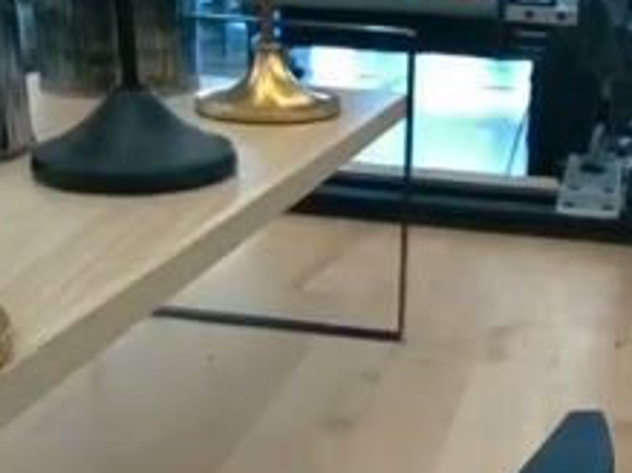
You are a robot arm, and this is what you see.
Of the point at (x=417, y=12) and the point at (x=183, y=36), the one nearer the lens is the point at (x=183, y=36).
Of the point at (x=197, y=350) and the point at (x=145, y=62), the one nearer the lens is the point at (x=145, y=62).
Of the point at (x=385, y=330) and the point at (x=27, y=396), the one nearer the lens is the point at (x=27, y=396).
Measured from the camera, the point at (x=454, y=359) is 53.3 cm away.
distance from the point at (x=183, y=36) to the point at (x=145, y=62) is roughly 2.5 cm
